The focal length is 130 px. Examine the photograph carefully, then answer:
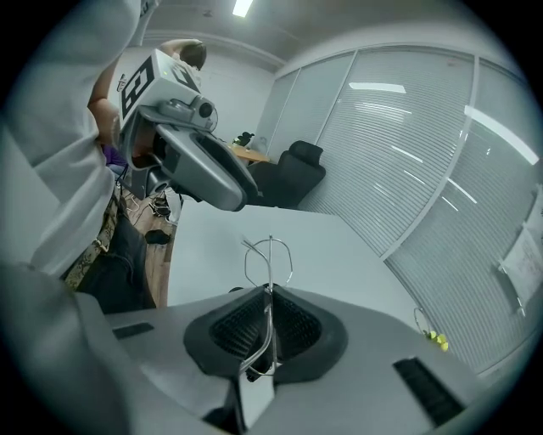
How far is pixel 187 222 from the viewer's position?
1.159 ft

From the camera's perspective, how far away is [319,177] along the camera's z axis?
99.4cm

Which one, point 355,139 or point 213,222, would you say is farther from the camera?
point 355,139

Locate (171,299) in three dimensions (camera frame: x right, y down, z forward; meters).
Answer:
(-0.194, 0.154, 0.187)

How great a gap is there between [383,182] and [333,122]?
0.710 meters

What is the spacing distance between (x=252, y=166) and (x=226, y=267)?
1193 mm

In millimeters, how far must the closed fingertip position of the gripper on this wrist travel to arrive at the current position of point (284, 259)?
293

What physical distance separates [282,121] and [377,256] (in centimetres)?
199.5

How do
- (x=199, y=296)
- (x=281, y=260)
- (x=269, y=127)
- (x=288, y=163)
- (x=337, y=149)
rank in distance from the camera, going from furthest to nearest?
(x=269, y=127) > (x=288, y=163) > (x=337, y=149) > (x=281, y=260) > (x=199, y=296)

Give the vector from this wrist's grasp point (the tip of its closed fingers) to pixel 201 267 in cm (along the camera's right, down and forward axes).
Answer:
(-15.8, 5.8, 16.3)

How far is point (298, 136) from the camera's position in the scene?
4.365 ft

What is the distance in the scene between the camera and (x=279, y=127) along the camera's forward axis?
1676 millimetres

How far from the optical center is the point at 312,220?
26.56 inches

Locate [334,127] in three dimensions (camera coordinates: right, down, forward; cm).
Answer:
(55.3, -81.1, 91.6)

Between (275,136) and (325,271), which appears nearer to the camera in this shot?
(325,271)

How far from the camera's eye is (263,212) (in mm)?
556

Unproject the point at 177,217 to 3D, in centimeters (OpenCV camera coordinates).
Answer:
(-94.4, -2.3, 112.0)

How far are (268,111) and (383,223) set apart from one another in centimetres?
260.6

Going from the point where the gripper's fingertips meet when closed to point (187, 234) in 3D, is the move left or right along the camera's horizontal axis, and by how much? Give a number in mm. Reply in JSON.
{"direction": "left", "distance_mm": 230}

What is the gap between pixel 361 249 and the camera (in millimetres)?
619

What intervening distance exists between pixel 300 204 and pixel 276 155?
0.936m

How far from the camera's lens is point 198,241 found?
0.321 meters

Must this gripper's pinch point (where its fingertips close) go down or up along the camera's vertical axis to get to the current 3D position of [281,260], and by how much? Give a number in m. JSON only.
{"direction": "down", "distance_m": 0.070}

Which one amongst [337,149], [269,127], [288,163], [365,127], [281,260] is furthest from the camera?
[269,127]

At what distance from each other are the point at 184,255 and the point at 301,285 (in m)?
0.317

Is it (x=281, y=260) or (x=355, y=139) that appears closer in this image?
(x=281, y=260)

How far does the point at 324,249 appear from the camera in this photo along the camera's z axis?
504mm
